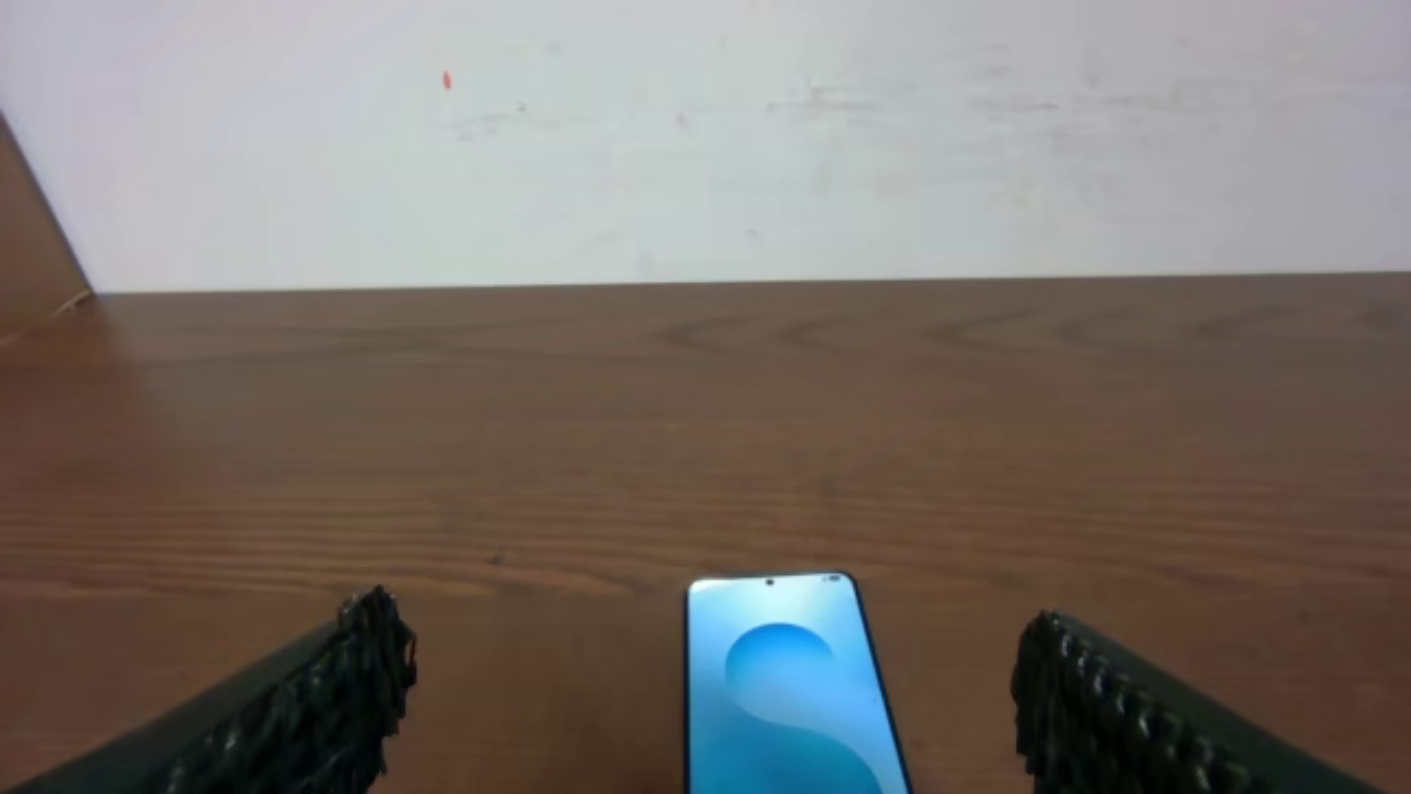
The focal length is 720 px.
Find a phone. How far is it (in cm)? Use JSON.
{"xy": [790, 731], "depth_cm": 25.4}
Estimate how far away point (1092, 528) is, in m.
0.349
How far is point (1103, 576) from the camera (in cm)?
32.3
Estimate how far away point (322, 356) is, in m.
0.522
